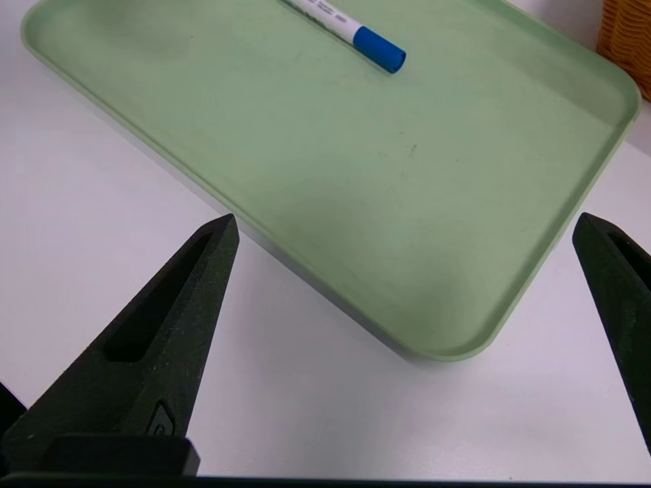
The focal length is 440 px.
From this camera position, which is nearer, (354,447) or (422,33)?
(354,447)

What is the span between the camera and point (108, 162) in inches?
11.60

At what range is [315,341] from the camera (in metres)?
0.246

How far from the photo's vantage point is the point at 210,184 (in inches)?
11.21

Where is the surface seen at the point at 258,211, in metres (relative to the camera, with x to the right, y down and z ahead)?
(-0.041, -0.020, 0.276)

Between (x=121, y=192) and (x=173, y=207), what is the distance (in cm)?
3.5

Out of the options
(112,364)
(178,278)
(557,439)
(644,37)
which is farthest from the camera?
(644,37)

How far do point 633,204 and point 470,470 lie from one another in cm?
20.4

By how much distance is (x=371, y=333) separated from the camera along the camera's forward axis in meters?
0.247

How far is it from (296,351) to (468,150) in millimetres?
174

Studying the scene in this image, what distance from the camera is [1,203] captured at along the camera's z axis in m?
0.284

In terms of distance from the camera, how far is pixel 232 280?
261 mm

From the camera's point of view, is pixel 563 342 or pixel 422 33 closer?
pixel 563 342

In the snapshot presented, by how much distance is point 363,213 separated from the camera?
0.902 feet

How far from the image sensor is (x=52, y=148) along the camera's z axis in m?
0.299

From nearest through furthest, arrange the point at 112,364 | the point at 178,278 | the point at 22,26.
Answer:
the point at 112,364 < the point at 178,278 < the point at 22,26

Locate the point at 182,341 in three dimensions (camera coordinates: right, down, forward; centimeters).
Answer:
(-2.7, 1.9, 8.8)

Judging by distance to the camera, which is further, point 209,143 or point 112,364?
point 209,143

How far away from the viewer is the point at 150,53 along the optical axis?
0.327 meters

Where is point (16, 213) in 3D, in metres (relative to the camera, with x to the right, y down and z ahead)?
(-0.185, -0.018, 0.281)

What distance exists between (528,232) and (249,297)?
0.176m

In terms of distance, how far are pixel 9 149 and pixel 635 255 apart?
1.138ft

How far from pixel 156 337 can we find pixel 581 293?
0.831ft
